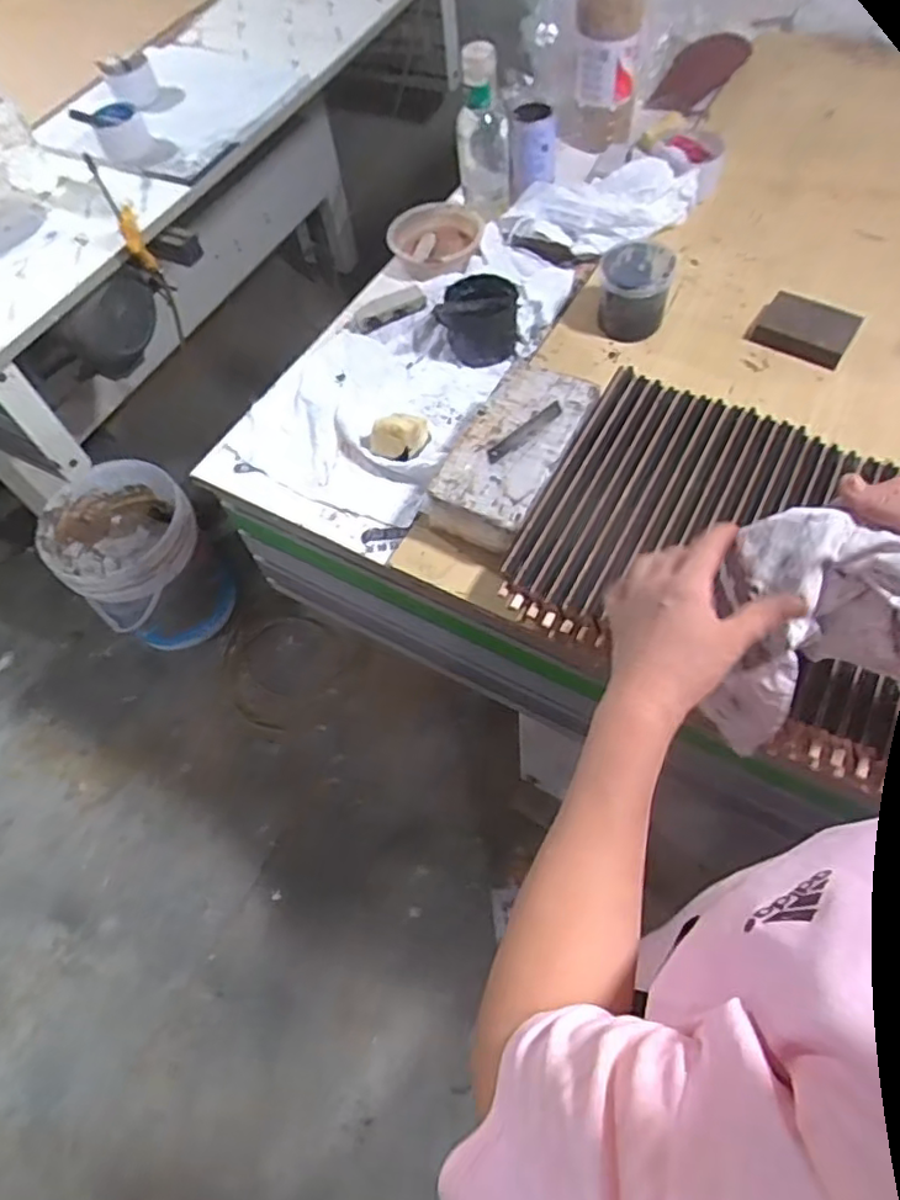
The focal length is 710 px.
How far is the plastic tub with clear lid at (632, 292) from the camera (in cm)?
83.1
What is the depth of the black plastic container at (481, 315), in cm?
85.7
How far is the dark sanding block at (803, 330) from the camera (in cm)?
81.8
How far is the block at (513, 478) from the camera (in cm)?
72.2
